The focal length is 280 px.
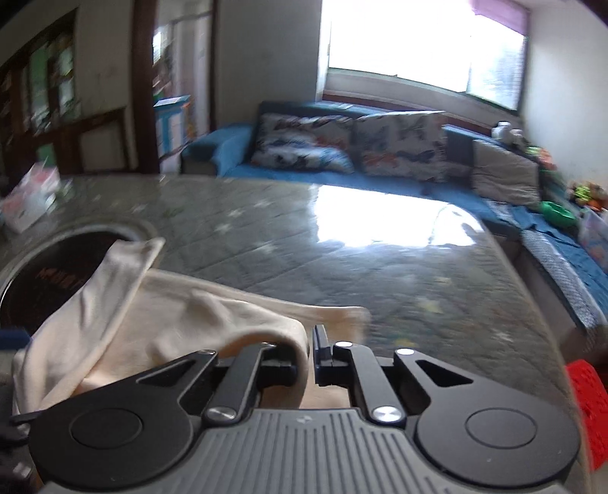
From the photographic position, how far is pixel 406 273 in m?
0.304

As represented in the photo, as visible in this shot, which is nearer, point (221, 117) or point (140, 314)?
point (140, 314)

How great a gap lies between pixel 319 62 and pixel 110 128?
72.12 inches

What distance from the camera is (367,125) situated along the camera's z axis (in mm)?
1619

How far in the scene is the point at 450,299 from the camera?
27.3 centimetres

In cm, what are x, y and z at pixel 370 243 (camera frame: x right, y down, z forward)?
(8.3, -2.9, 35.1)

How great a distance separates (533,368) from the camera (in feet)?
0.635

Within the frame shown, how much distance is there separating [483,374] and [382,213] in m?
0.292

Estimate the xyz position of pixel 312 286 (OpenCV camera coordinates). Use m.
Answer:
(0.008, 0.020, 0.277)

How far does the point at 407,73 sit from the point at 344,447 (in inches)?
112.80

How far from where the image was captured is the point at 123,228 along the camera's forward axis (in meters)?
0.350

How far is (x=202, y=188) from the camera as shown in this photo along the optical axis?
0.466m

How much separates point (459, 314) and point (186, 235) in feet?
1.089

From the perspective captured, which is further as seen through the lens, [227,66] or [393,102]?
[393,102]

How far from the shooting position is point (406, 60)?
1976mm

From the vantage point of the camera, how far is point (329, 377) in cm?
9.5

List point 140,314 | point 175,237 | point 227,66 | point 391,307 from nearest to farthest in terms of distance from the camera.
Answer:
point 140,314
point 391,307
point 175,237
point 227,66

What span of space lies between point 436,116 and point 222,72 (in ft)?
5.025

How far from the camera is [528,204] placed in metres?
1.439

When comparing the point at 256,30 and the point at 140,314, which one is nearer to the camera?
the point at 140,314

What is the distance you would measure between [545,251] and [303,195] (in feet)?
4.458

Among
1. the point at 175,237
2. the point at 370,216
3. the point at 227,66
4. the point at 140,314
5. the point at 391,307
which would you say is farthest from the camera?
the point at 227,66

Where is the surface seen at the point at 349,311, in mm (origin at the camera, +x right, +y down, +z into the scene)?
(37, 37, 230)
